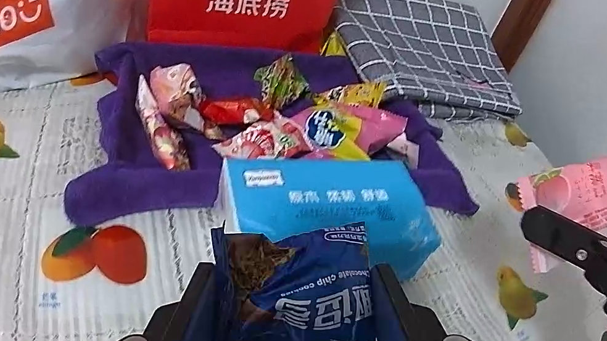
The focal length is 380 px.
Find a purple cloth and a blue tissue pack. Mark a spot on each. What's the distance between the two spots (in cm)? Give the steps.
Purple cloth: pixel (131, 183), depth ~ 26.4 cm
Blue tissue pack: pixel (274, 200), depth ~ 25.3 cm
Gap across the image ~ 10.8 cm
Depth gap = 26.4 - 25.3 = 1.1 cm
Straight-line distance = sqrt(gap across the image**2 + depth gap**2) = sqrt(10.8**2 + 1.1**2) = 10.9 cm
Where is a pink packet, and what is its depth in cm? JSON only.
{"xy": [603, 194], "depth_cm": 14.7}
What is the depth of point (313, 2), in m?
0.429
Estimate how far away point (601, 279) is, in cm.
12.0
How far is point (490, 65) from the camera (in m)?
0.602
